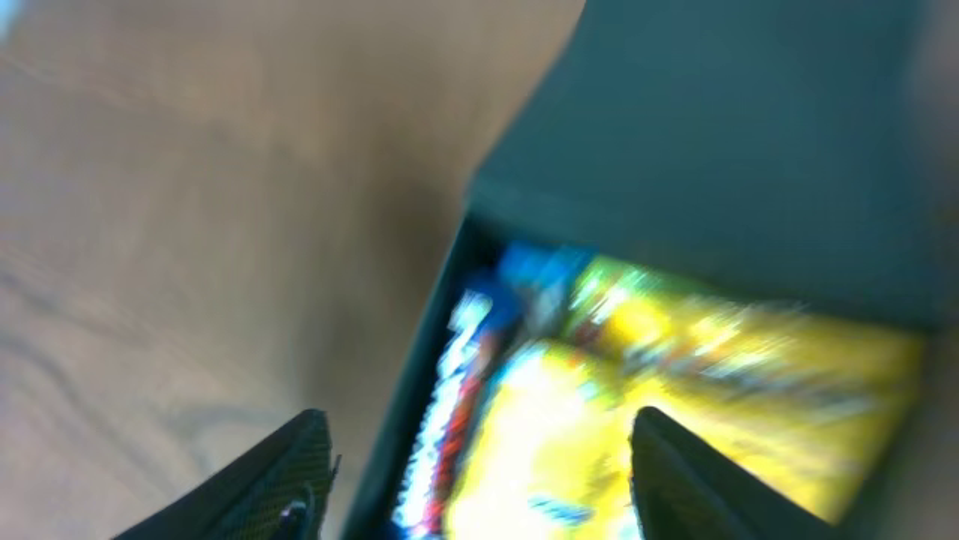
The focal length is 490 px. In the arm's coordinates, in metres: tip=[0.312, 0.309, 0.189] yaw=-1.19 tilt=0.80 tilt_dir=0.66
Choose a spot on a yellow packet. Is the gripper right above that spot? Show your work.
Yellow packet: pixel (705, 405)
Going straight down, the gripper lands at: (554, 440)
Error right in the picture ~ 0.063 m
Error up in the picture ~ 0.014 m
Picture right, in the arm's axes = (cos(yaw), sin(yaw)) = (cos(-1.19), sin(-1.19)) = (0.372, -0.928)
Picture up, in the arm's axes = (-sin(yaw), cos(yaw)) = (0.928, 0.372)
Move = error right * picture right + error up * picture up = 0.063 * (0.372, -0.928) + 0.014 * (0.928, 0.372) = (0.036, -0.053) m
Goal = tip + move = (0.312, 0.309) + (0.036, -0.053) = (0.348, 0.256) m
Length of the move = sqrt(0.036**2 + (-0.053)**2) = 0.064 m
Lined up (within 0.02 m)? 0.064 >= 0.02, so no
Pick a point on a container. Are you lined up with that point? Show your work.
Container: pixel (751, 135)
Going straight down, the gripper lands at: (554, 440)
Error right in the picture ~ 0.113 m
Error up in the picture ~ 0.165 m
Picture right, in the arm's axes = (cos(yaw), sin(yaw)) = (cos(-1.19), sin(-1.19)) = (0.372, -0.928)
Picture up, in the arm's axes = (-sin(yaw), cos(yaw)) = (0.928, 0.372)
Move = error right * picture right + error up * picture up = 0.113 * (0.372, -0.928) + 0.165 * (0.928, 0.372) = (0.195, -0.043) m
Goal = tip + move = (0.312, 0.309) + (0.195, -0.043) = (0.507, 0.266) m
Length of the move = sqrt(0.195**2 + (-0.043)**2) = 0.200 m
Lined up (within 0.02 m)? 0.200 >= 0.02, so no
